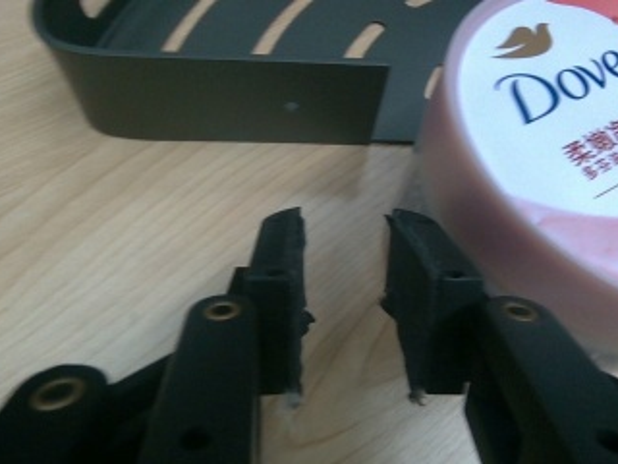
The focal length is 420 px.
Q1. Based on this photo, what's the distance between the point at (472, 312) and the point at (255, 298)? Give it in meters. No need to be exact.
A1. ~0.04m

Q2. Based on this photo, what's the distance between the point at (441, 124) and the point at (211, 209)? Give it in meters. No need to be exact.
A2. ~0.09m

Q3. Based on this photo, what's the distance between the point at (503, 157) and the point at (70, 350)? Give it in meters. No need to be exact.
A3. ~0.13m

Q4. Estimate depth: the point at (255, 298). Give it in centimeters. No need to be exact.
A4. ~8cm

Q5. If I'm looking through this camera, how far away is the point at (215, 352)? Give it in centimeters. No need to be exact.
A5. ~6cm

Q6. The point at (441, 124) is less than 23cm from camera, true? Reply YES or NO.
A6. YES

